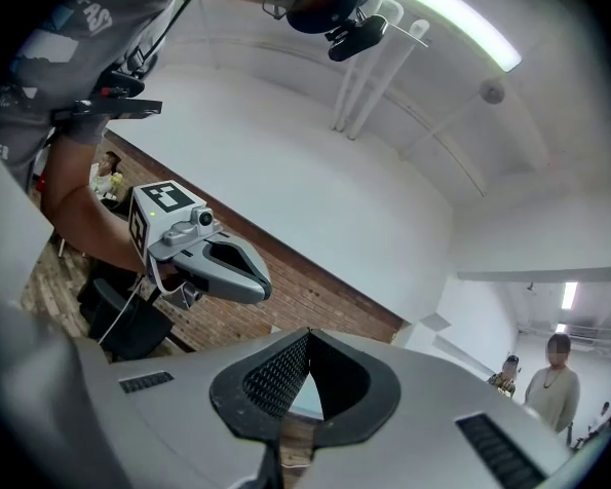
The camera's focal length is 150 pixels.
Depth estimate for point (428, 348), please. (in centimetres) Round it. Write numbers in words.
one hundred twenty-five centimetres
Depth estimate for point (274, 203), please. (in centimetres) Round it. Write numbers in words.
one hundred twenty-eight centimetres
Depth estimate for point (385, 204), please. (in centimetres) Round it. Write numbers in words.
one hundred forty-three centimetres
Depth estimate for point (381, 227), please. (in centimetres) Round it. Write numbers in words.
one hundred thirty-nine centimetres
